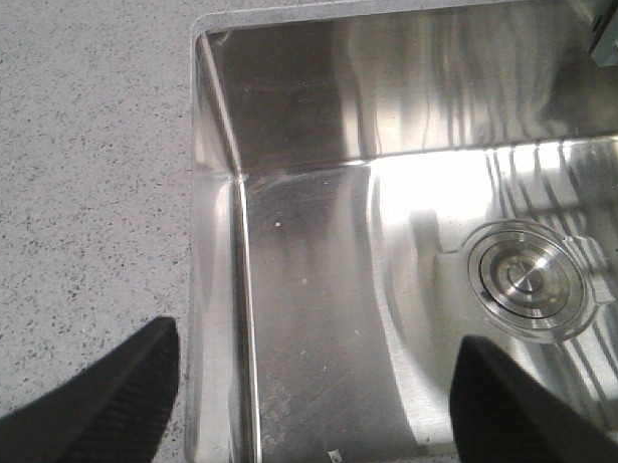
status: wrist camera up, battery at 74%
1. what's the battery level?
The battery is at 74%.
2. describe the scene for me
The camera is looking down into a rectangular stainless steel sink with a round drain toward the right. A grey speckled countertop runs along the left side. Two dark, blurry gripper fingers poke in at the bottom edge.
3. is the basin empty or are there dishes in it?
It's empty, with no dishes in it.
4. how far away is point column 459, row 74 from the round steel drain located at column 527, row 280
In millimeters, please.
220 mm
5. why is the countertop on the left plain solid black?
It isn't black; the countertop is light grey with dark speckles.
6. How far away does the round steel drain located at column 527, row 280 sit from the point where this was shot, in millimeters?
515 mm
